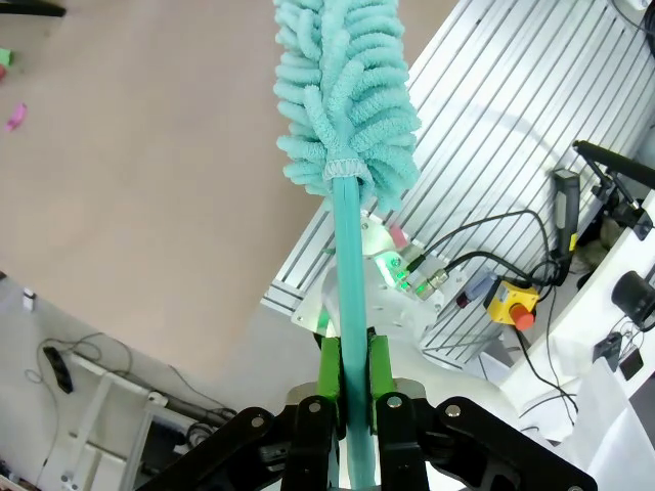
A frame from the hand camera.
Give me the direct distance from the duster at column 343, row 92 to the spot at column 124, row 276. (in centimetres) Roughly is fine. Roughly 45 centimetres in a straight line.
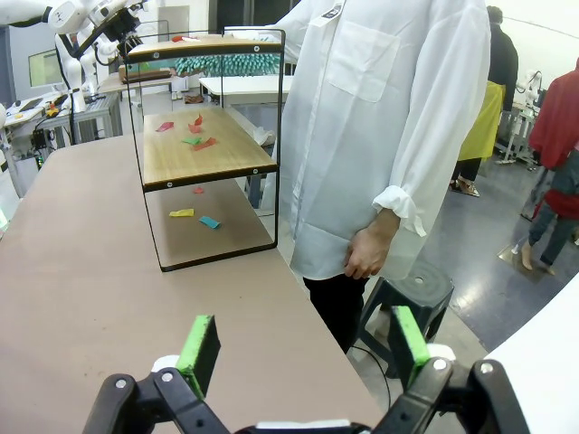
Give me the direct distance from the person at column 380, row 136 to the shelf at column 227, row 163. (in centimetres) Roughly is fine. Roughly 27 centimetres in a straight line.
